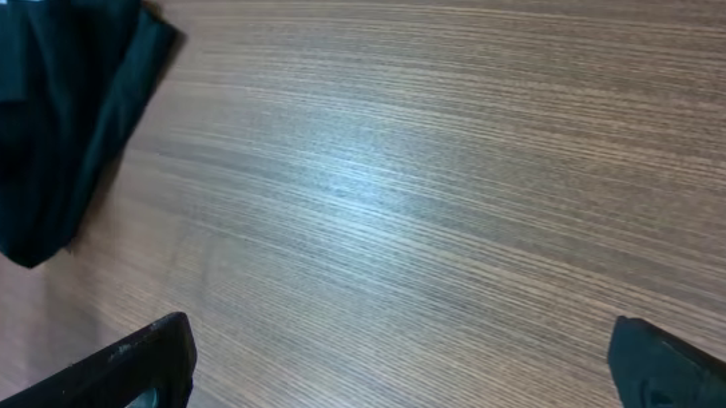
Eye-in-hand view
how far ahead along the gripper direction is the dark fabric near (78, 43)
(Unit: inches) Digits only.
12.4
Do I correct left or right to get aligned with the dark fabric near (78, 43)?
left
